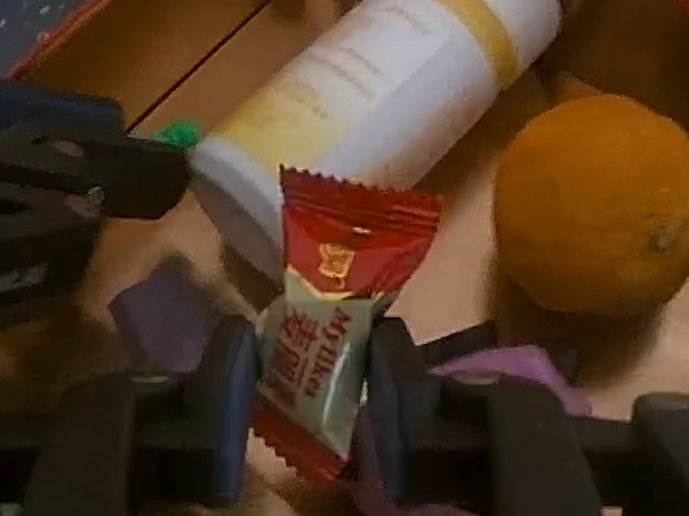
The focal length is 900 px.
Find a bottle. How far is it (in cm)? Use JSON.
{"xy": [369, 107], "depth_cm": 21.7}
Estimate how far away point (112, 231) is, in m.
0.261
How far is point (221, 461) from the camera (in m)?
0.091
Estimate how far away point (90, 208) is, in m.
0.148
